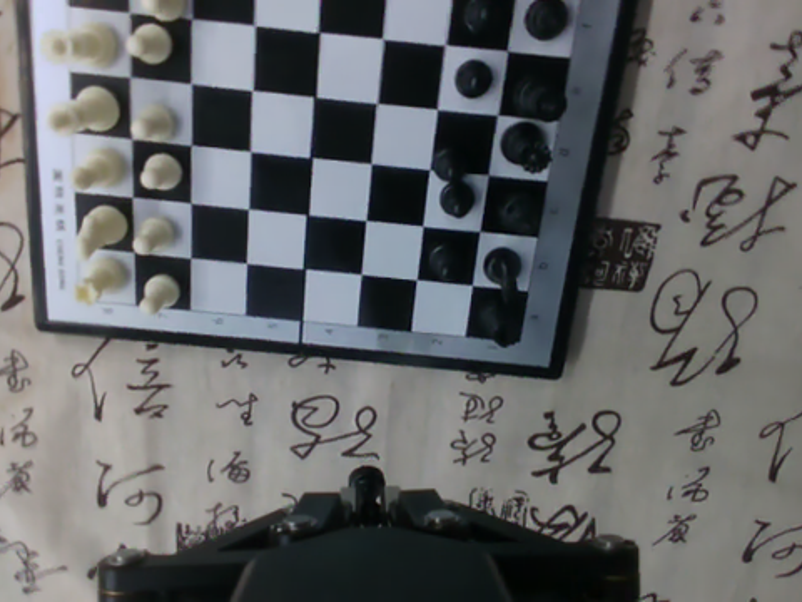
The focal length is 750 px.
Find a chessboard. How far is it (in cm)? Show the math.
Pixel: (316, 161)
Edge pixels: (29, 188), (597, 188)
Apparent size = 597 - 29 = 568 px
Real size: about 22.0 cm
Distance = focal length * real size / apparent size = 750 * 22.0 / 568 = 29.0 cm
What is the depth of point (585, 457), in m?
0.34
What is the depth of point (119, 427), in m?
0.34
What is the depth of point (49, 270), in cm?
30.4
